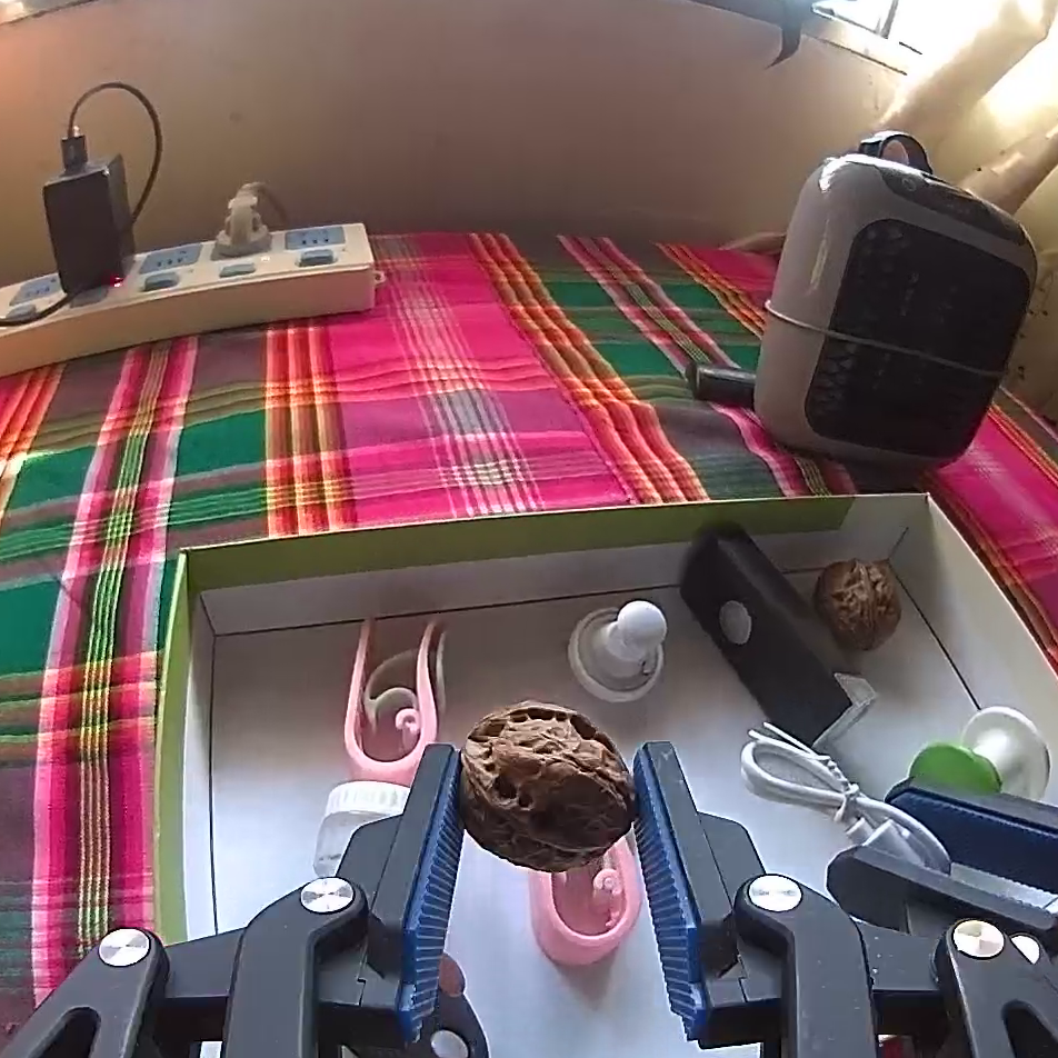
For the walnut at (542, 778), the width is 28 mm.
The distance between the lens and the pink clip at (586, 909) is 133 mm.
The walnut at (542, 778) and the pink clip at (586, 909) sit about 49 mm from each other.
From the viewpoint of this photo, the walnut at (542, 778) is 104 mm away.
